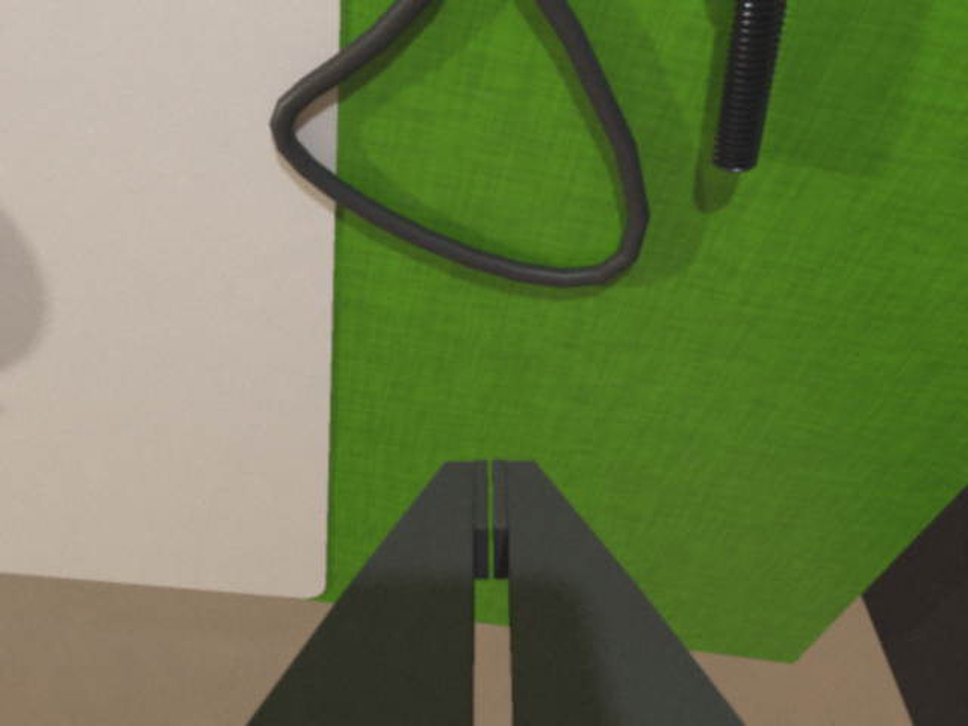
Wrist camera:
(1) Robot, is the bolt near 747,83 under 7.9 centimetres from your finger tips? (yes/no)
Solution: No
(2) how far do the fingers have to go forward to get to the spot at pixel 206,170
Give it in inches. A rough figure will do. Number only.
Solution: 4
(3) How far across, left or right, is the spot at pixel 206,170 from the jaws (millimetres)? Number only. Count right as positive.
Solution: -77
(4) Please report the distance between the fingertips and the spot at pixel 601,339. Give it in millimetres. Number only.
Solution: 132
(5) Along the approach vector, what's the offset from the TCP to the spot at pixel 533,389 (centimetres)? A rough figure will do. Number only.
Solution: 11
